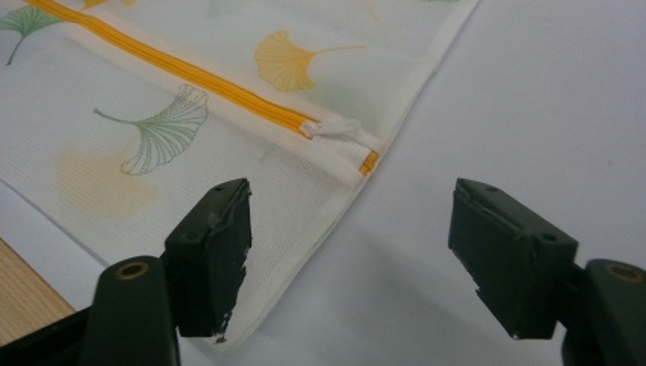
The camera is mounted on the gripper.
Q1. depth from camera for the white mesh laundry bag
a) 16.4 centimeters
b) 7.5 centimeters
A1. a) 16.4 centimeters

